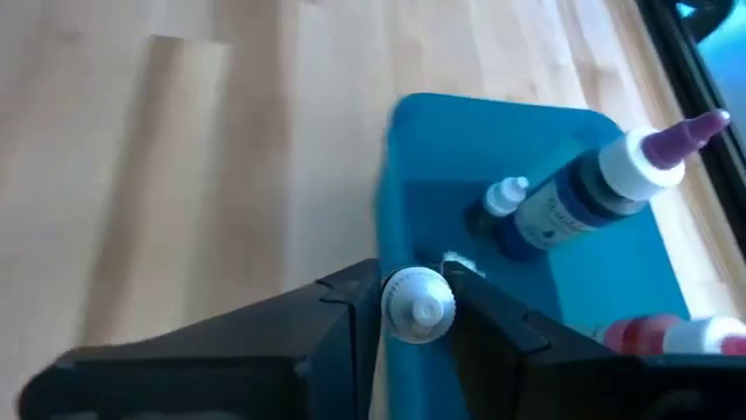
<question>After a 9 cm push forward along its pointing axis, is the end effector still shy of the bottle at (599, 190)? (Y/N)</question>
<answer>N</answer>
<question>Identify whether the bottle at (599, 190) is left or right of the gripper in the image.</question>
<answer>Right!</answer>
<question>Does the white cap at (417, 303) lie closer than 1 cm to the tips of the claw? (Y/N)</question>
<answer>N</answer>
